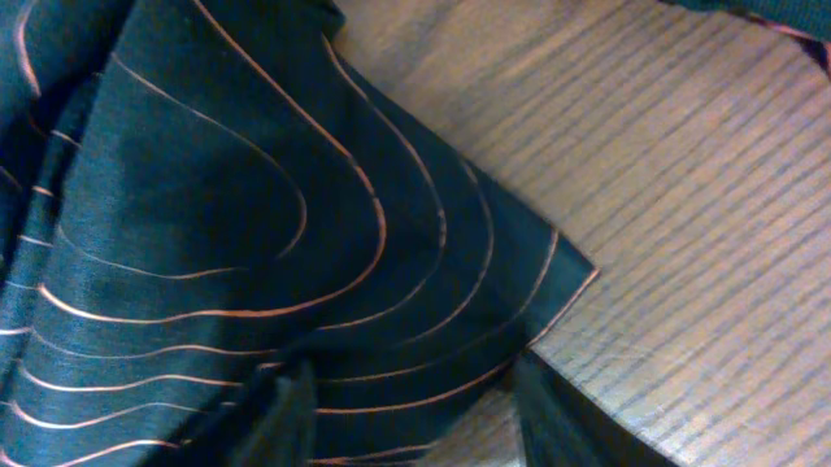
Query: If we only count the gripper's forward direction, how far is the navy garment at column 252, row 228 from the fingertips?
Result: Approximately 0.4 inches
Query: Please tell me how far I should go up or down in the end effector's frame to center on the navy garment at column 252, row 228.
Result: Up: 1.3 inches
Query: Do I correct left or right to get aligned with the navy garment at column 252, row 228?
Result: Left
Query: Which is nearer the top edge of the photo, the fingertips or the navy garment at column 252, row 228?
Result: The navy garment at column 252, row 228
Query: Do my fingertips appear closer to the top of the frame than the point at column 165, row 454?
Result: Yes
